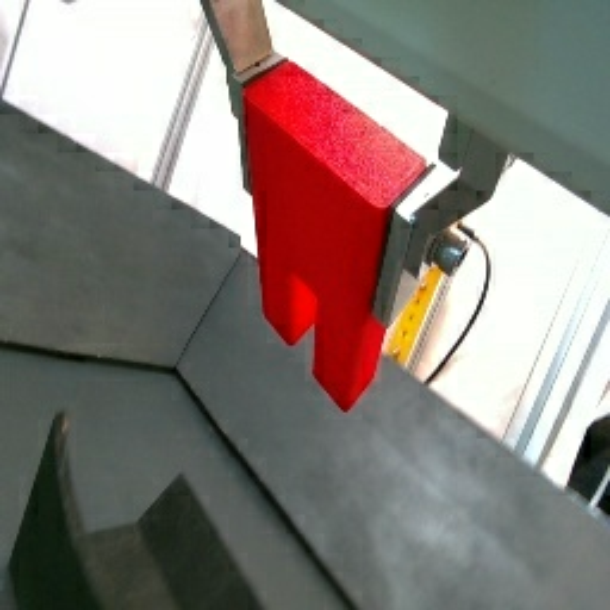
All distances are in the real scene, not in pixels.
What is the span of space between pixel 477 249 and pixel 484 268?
2.5 cm

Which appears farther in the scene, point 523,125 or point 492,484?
point 492,484

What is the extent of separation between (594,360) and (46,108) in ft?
3.479

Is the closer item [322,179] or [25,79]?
[322,179]

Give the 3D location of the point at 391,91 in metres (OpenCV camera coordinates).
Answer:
(0.175, -0.301, 0.690)

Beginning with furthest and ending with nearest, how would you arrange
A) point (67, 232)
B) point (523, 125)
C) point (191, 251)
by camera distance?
point (191, 251) → point (67, 232) → point (523, 125)

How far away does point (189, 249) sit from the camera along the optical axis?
0.574 meters

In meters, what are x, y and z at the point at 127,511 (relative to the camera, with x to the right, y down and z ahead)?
(-0.132, 0.118, 0.286)

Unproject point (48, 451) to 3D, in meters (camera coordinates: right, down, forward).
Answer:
(-0.136, 0.059, 0.202)

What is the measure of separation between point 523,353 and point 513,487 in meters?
0.163

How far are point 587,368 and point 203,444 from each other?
1.414 ft

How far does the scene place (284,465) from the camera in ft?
1.320

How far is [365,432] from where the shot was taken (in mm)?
417

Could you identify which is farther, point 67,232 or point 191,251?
point 191,251

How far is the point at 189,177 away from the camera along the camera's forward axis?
0.983 meters

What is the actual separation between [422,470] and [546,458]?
0.516ft

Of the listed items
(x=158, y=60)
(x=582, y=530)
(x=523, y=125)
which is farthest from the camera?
(x=158, y=60)

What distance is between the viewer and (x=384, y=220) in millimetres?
101

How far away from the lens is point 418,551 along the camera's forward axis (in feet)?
1.105

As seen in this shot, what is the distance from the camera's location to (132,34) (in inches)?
35.43

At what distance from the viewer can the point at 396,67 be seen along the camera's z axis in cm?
7.6

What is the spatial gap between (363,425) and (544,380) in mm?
216

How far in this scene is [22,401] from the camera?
32.2cm
